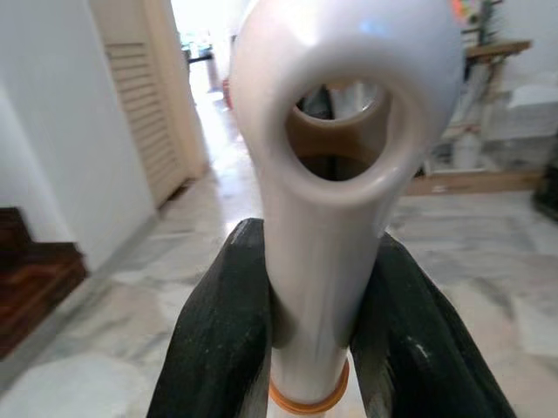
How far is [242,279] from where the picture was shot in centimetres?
6.4

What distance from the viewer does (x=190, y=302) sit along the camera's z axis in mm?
73

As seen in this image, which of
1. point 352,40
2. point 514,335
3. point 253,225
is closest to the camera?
point 352,40

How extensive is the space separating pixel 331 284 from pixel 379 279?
0.043 ft

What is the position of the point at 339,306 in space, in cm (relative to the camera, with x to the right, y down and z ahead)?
(1.1, 1.9, 6.8)

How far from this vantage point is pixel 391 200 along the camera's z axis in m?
0.058

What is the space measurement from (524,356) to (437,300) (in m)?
1.073

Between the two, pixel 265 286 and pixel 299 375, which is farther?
pixel 299 375

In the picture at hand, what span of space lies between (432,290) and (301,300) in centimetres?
2.5

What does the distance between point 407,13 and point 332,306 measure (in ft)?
0.170

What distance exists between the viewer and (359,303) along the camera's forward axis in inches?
2.84

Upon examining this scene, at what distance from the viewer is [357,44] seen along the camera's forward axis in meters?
0.056

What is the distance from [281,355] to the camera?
83 millimetres

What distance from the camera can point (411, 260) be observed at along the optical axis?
0.076m

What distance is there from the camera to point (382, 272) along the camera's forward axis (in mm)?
71

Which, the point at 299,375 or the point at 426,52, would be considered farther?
the point at 299,375

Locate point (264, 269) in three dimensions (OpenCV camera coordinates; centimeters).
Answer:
(-0.3, 1.2, 6.7)

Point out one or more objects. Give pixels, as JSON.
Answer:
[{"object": "pale broom handle", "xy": [336, 175]}]
